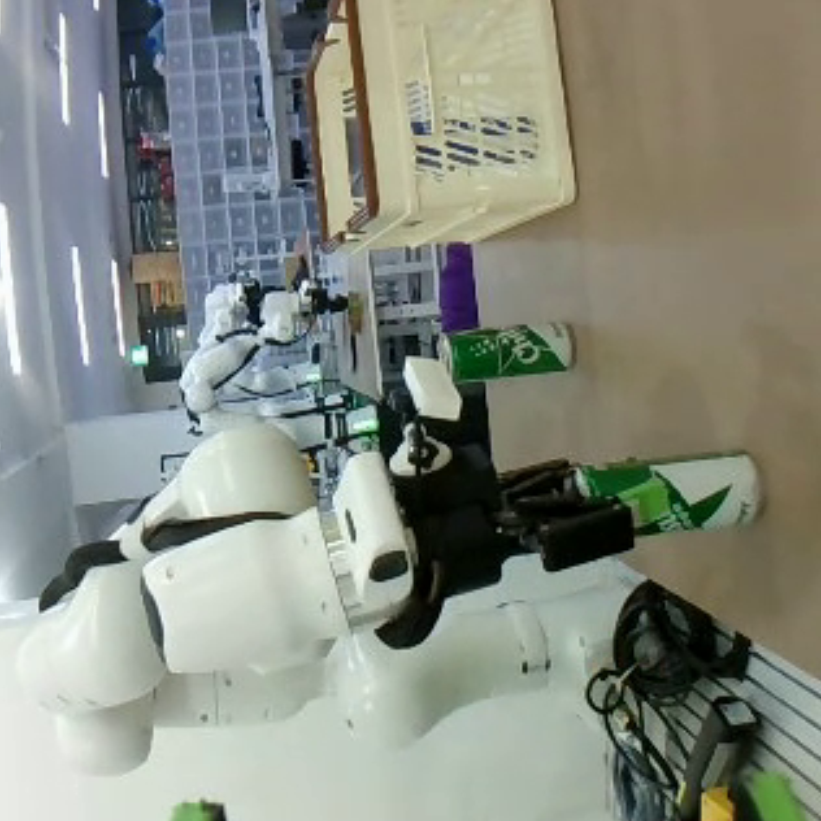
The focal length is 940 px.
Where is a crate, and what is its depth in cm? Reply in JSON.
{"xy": [437, 107], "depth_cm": 82.6}
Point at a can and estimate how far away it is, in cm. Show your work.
Location: (684, 492)
Edge pixels: (666, 460), (671, 530)
Size in the image = √((671 - 666)² + (530 - 460)²) = 70 px
Actual size ≈ 4.8 cm
Depth = focal length × actual size / size in the image = 940 × 4.8 / 70 = 64.5 cm
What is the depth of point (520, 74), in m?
0.835
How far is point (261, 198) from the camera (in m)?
6.675
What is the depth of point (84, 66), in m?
6.069
